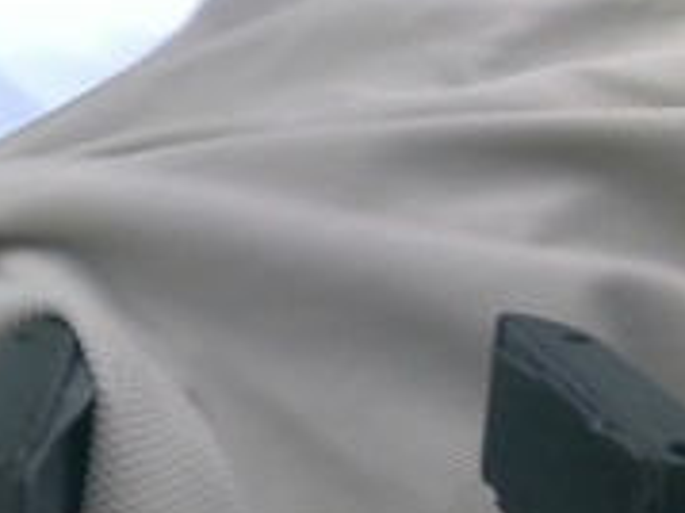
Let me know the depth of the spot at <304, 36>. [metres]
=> Roughly 0.292 m.
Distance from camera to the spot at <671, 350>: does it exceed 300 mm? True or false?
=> False.
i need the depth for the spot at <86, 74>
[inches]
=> Roughly 11.8 in from the viewpoint.
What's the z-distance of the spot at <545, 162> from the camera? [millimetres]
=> 237 mm or so.
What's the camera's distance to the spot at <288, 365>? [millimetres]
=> The depth is 187 mm.
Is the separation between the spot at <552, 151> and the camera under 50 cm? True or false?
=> True.
